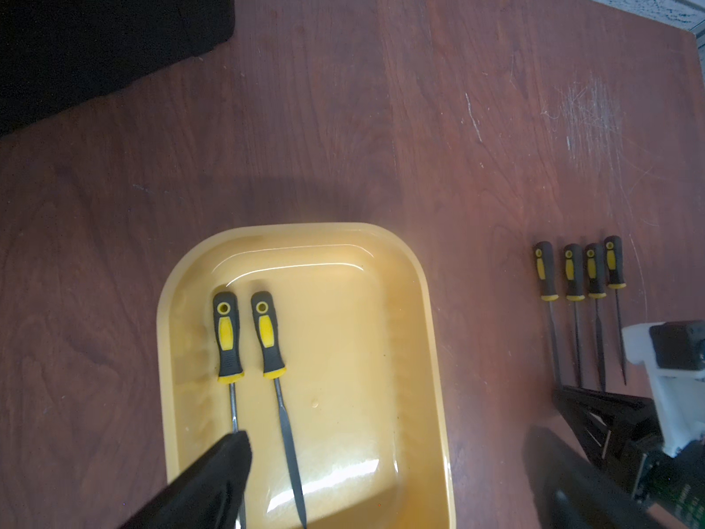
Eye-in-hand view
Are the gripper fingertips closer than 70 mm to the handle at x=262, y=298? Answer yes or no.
No.
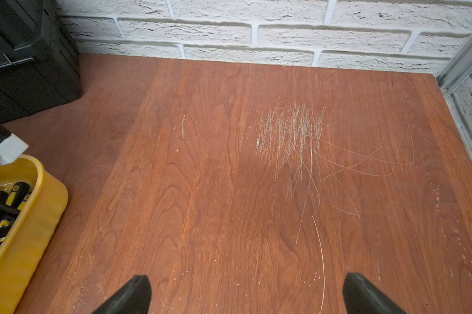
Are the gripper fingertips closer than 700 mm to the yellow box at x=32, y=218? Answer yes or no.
Yes.
